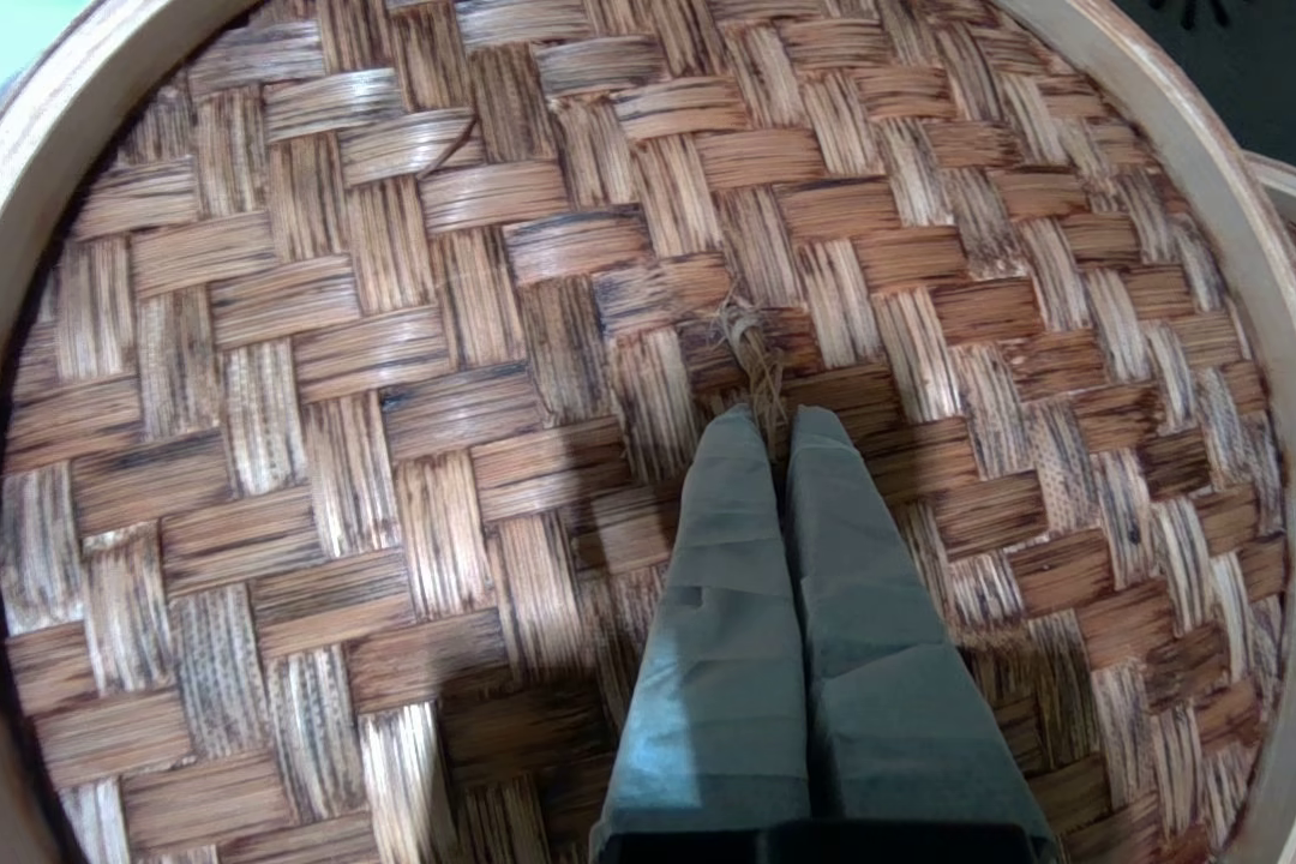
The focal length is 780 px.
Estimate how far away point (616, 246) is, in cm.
15.3
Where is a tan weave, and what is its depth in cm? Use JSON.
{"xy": [418, 359], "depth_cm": 14.5}
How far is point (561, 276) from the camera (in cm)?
15.0
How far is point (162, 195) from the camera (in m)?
0.14
